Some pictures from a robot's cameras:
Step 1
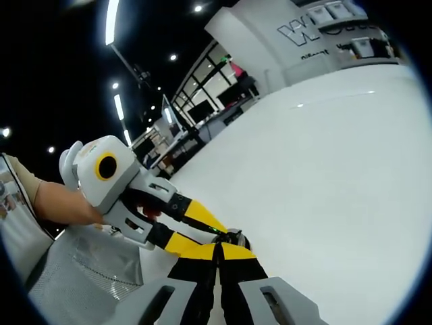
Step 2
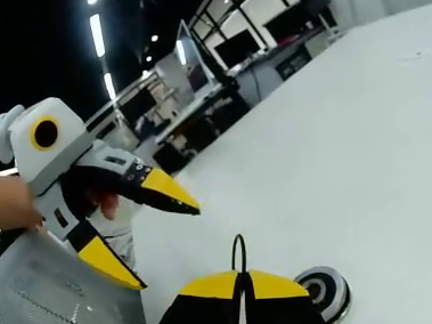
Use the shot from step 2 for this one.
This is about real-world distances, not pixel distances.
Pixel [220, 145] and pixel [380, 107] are 39.3 cm apart.
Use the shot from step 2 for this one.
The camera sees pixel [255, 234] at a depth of 24.2 cm.
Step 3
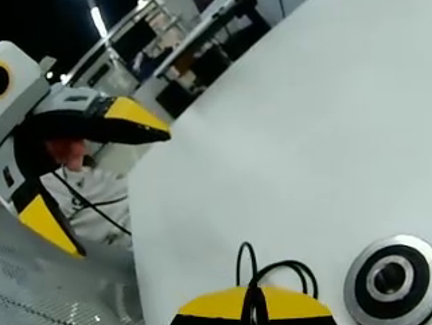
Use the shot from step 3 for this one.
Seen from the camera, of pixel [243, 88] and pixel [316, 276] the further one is pixel [243, 88].
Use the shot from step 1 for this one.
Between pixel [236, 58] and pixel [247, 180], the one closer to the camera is pixel [247, 180].
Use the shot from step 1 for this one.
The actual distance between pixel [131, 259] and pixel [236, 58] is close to 260.6 cm.
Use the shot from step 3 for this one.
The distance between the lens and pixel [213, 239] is 22.3 cm.
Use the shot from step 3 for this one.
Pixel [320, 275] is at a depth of 13.4 cm.
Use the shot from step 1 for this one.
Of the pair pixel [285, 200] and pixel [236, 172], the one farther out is pixel [236, 172].
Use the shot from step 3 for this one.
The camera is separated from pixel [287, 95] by 30.5 cm.
